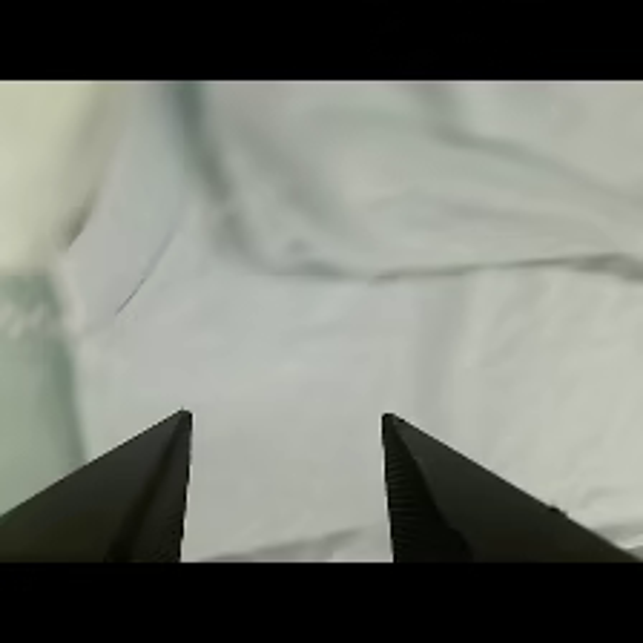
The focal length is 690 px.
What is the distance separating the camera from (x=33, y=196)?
0.639 ft

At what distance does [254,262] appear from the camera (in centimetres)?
23.8

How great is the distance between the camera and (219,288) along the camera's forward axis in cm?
23.7

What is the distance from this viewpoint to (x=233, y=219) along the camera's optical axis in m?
0.226

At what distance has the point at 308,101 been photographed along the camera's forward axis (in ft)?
0.711

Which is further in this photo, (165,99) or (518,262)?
(518,262)

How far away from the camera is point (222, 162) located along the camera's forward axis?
21.4 cm

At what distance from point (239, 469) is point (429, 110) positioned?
0.519ft

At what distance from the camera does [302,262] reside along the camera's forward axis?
24.7 cm

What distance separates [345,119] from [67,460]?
154 millimetres

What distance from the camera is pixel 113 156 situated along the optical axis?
199mm

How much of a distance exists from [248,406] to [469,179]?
12.1 cm

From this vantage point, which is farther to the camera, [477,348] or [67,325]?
[477,348]

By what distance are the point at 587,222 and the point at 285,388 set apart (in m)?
0.152

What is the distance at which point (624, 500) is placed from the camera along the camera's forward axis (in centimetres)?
46.3

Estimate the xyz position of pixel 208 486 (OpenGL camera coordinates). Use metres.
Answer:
(-0.038, -0.064, -0.284)

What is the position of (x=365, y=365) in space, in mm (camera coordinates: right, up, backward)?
(28, -14, -289)

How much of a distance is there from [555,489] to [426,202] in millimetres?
237

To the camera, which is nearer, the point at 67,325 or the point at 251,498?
the point at 67,325

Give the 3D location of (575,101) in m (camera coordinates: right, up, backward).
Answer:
(0.106, 0.089, -0.264)

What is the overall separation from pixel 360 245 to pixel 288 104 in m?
0.062
